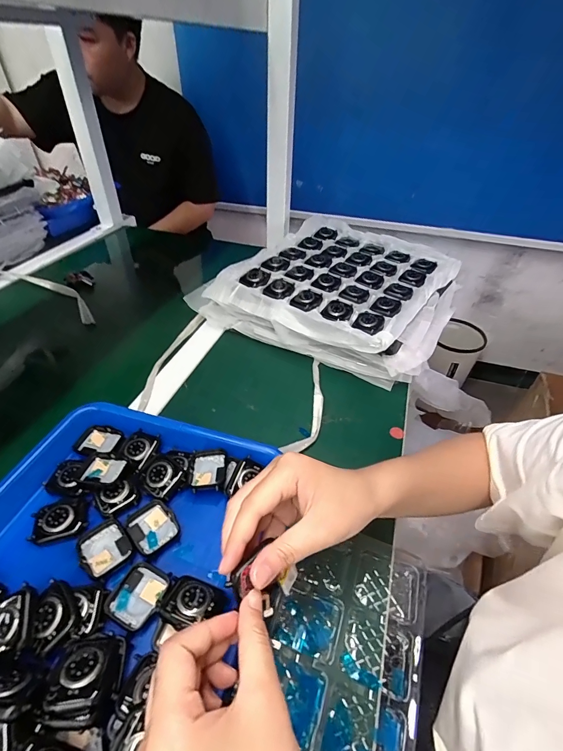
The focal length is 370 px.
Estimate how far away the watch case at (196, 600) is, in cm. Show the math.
Endpoints: (159, 616), (222, 590)
Actual size ≈ 5.1 cm
Size in pixels = √((222 - 159)² + (616 - 590)²) = 68 px
Depth = focal length · actual size / size in pixels = 370 · 5.1 / 68 = 27.7 cm
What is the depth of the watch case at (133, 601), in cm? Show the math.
Endpoints: (159, 570), (117, 623)
Actual size ≈ 5.2 cm
Size in pixels = √((159 - 117)² + (623 - 570)²) = 68 px
Depth = focal length · actual size / size in pixels = 370 · 5.2 / 68 = 28.3 cm
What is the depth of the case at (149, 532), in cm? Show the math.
Endpoints: (132, 542), (173, 513)
Actual size ≈ 4.4 cm
Size in pixels = √((173 - 132)² + (542 - 513)²) = 50 px
Depth = focal length · actual size / size in pixels = 370 · 4.4 / 50 = 32.6 cm
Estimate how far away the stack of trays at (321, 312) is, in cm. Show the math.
Endpoints: (219, 272), (433, 352)
Actual size ≈ 36.0 cm
Size in pixels = √((433 - 219)² + (352 - 272)²) = 228 px
Depth = focal length · actual size / size in pixels = 370 · 36.0 / 228 = 58.4 cm
